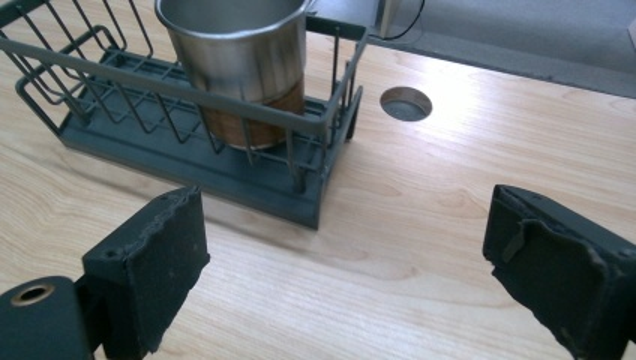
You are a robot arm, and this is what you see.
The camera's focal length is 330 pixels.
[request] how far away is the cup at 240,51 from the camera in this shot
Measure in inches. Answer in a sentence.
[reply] The z-distance from the camera to the cup at 240,51 is 5.9 inches.
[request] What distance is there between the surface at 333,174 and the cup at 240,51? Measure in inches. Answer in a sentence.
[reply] The vector from the surface at 333,174 to the cup at 240,51 has a length of 5.3 inches.
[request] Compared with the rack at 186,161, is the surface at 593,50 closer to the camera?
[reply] Nope.
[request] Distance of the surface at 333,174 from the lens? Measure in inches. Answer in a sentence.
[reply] The camera sees the surface at 333,174 at a depth of 10.4 inches.
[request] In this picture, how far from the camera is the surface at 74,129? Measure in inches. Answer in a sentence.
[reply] The estimated depth of the surface at 74,129 from the camera is 10.5 inches.
